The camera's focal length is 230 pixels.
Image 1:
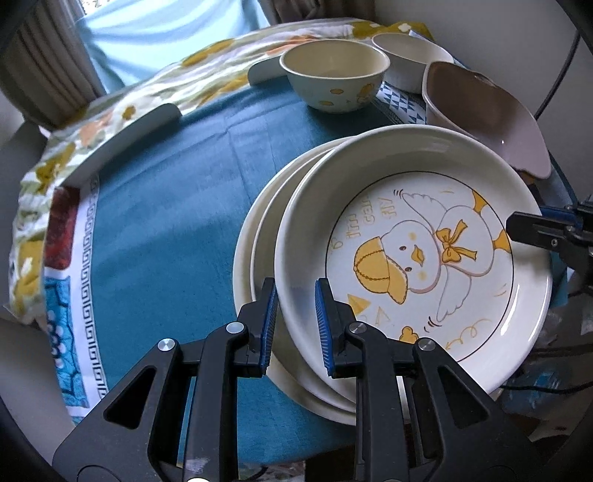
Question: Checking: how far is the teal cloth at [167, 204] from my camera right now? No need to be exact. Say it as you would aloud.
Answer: twenty-one centimetres

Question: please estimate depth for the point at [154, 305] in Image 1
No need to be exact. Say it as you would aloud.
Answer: sixteen centimetres

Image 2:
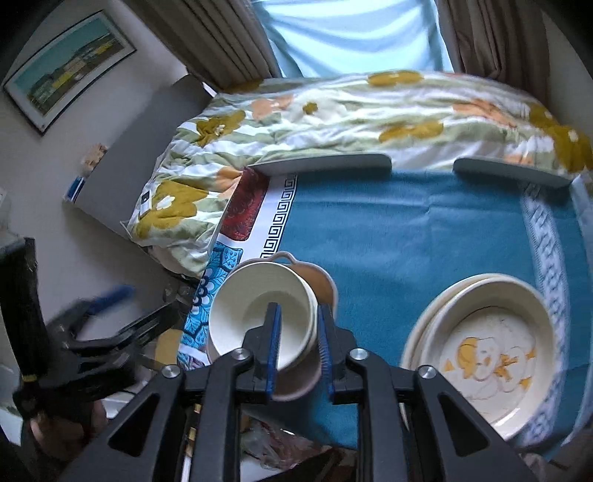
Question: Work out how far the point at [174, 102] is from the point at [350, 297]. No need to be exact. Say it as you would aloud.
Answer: one hundred forty-two centimetres

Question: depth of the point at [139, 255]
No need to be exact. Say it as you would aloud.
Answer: ninety-two centimetres

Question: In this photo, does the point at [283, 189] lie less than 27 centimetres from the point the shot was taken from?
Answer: nope

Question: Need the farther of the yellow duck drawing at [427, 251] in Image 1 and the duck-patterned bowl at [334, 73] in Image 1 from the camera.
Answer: the duck-patterned bowl

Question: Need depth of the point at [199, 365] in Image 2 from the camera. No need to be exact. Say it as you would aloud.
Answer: thirty centimetres

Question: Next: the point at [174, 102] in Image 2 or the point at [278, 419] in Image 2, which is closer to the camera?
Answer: the point at [278, 419] in Image 2

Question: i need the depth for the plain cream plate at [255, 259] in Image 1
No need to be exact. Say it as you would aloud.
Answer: twelve centimetres

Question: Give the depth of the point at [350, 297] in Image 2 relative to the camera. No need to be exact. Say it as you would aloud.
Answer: twenty-seven centimetres

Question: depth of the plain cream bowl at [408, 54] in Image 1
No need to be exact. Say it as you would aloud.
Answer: twenty-three centimetres

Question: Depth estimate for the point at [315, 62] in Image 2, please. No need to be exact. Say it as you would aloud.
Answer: one hundred five centimetres

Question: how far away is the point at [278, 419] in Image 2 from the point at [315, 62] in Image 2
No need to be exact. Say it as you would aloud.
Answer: one hundred sixty-two centimetres

